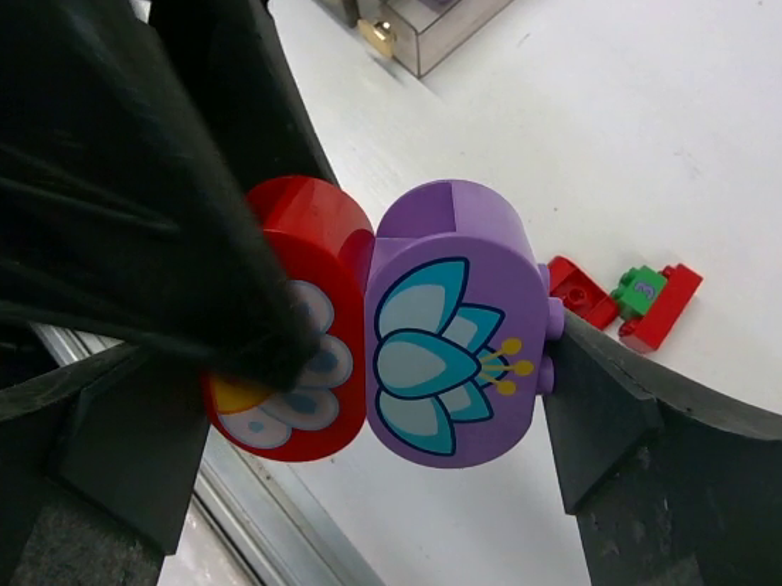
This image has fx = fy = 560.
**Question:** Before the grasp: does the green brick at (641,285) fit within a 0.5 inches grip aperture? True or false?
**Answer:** false

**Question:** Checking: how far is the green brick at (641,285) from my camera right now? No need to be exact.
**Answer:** 15 inches

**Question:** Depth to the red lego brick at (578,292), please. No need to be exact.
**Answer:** 16 inches

